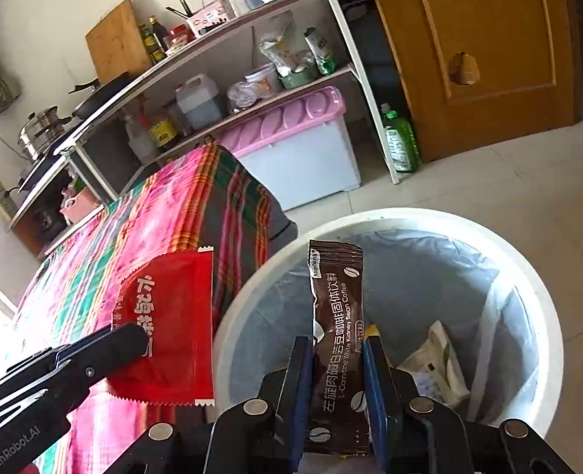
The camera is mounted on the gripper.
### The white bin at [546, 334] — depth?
12.5 centimetres

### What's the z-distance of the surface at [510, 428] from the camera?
5.4 centimetres

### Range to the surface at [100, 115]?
90.7 centimetres

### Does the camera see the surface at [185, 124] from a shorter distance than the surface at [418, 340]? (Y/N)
N

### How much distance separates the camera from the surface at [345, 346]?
11.5 centimetres

